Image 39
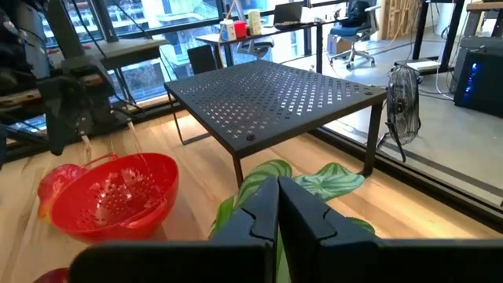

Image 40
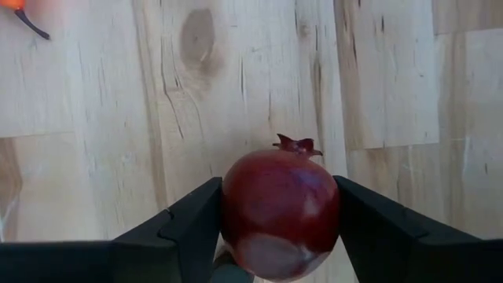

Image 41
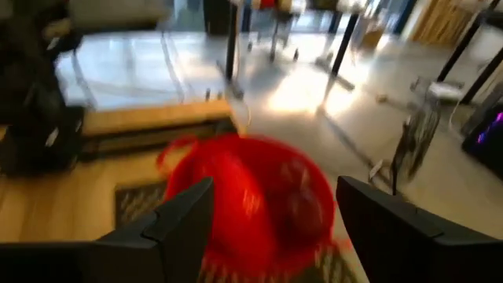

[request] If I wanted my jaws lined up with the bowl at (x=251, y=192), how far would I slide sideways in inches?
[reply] 0.6in left, approximately.
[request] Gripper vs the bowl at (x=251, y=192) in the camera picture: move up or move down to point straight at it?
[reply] That's a move down.
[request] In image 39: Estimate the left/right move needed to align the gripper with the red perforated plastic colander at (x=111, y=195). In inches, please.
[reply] Roughly 8.3in left.
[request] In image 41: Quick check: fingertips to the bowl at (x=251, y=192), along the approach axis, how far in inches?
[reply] About 4.3in.
